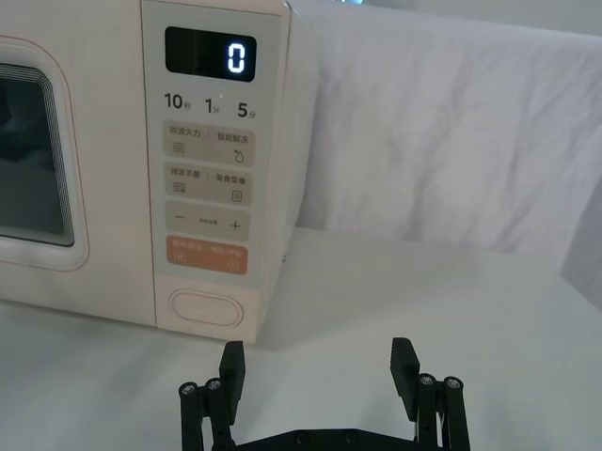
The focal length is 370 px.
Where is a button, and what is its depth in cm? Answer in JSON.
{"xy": [195, 305], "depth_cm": 27.9}
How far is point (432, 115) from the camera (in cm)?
54.0
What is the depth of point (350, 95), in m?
0.536
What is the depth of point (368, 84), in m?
0.530
